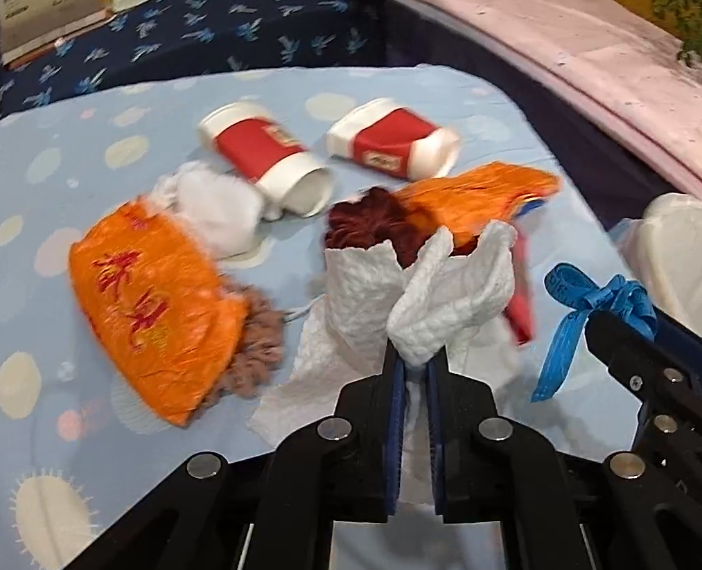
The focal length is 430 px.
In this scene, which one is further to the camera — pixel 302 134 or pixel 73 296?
pixel 302 134

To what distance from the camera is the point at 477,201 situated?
0.242 m

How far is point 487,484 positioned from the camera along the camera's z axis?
70mm

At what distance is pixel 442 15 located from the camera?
0.518 metres

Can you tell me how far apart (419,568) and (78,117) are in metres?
0.491

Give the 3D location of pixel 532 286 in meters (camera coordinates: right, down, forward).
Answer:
(0.126, 0.003, 0.279)

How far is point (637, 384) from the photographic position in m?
0.113

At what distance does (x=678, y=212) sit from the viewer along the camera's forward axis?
0.337 meters

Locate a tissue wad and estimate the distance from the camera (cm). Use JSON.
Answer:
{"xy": [220, 208], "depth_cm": 26.7}

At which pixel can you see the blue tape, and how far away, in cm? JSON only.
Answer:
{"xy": [594, 302], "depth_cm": 14.6}

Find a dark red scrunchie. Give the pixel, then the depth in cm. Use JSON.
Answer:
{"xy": [373, 222], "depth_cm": 26.2}

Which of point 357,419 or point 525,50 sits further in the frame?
point 525,50

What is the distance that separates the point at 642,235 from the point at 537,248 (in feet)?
0.358

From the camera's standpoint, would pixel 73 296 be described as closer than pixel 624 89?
Yes

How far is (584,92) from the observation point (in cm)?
41.6

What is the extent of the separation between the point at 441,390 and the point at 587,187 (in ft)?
2.230

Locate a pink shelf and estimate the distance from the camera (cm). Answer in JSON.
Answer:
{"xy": [657, 77], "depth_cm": 48.4}

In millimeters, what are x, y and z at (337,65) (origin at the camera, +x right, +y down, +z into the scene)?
(-36, -423, 751)

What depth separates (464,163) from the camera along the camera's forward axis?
351 mm

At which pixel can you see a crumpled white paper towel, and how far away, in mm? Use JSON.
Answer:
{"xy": [449, 291], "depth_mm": 129}

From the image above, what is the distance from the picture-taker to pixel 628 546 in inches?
1.91

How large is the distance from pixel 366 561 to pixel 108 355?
0.573 feet
